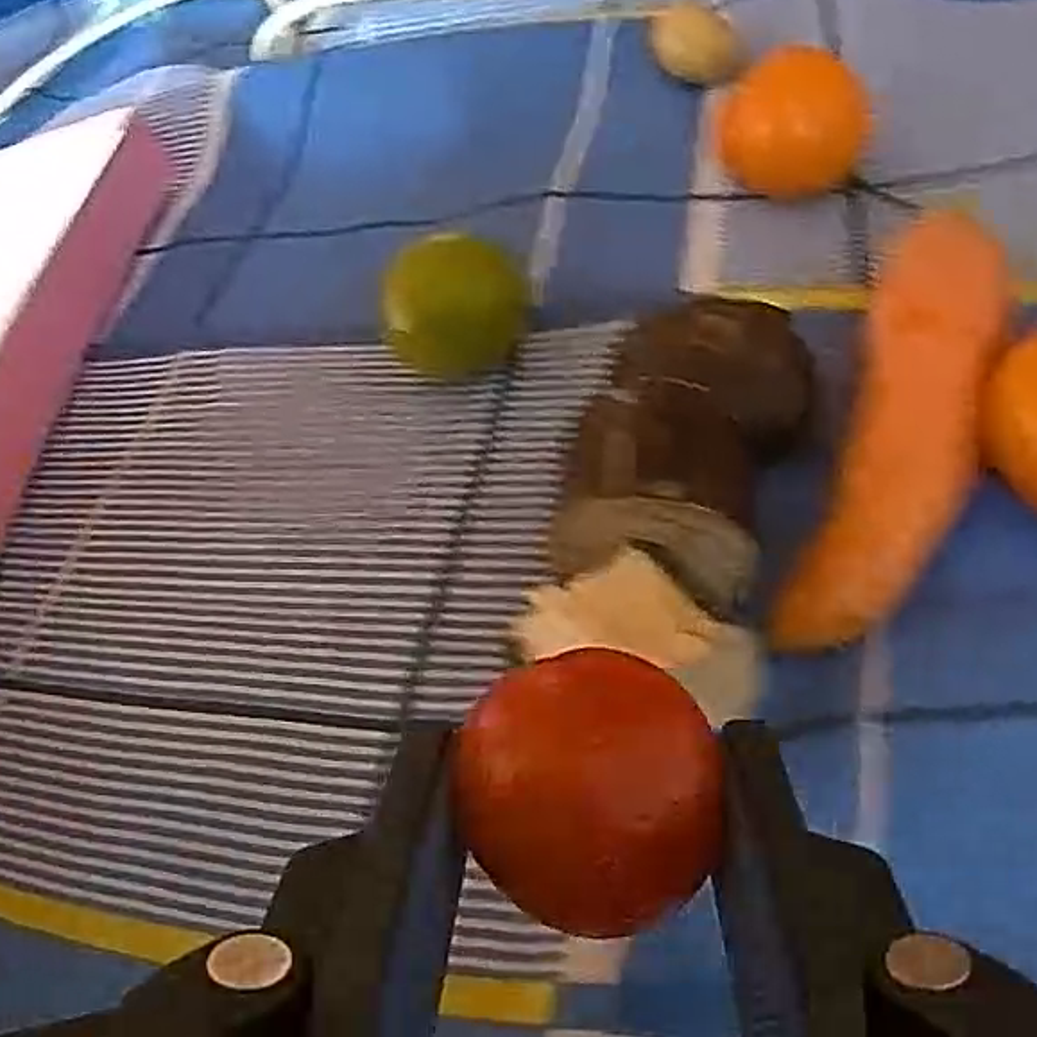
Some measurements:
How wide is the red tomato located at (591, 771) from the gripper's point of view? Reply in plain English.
The real-world width of the red tomato located at (591, 771) is close to 0.027 metres.
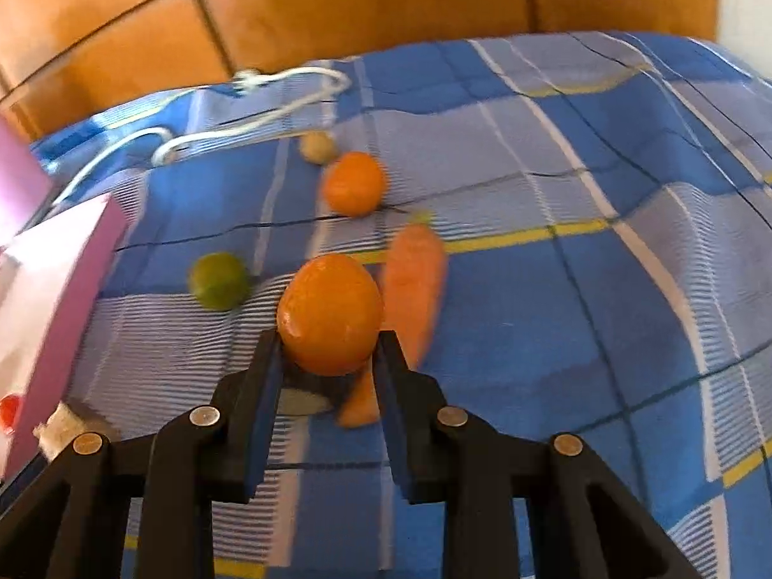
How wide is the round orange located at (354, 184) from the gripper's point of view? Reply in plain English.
The real-world width of the round orange located at (354, 184) is close to 0.038 metres.
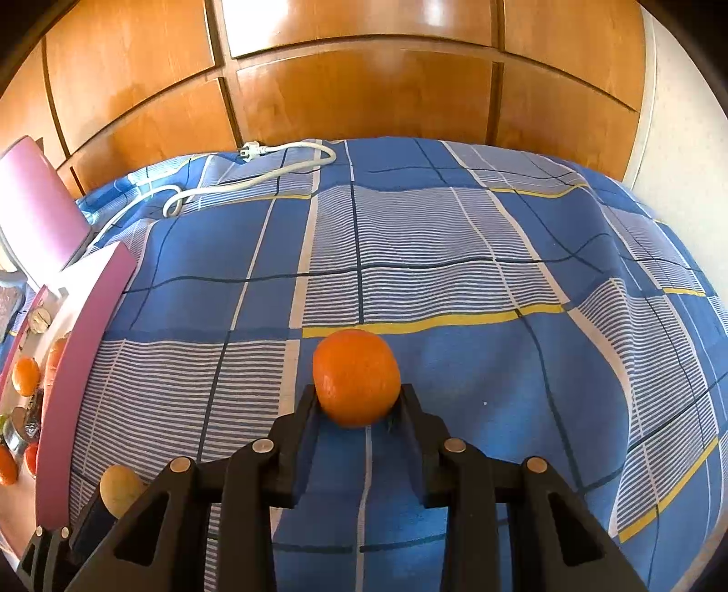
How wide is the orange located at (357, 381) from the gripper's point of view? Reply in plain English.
The real-world width of the orange located at (357, 381) is close to 0.034 metres.
